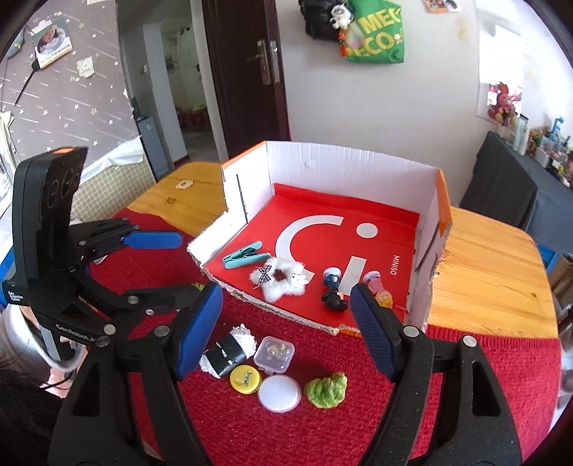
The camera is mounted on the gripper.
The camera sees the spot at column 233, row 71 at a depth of 113.0 cm.
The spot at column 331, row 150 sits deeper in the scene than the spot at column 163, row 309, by 19.2 cm.
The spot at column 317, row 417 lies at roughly 14.4 cm from the camera.
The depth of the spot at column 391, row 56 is 72.4 cm.
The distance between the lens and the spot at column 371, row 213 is 33.2 cm.
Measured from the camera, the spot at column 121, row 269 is 30.9 cm away.
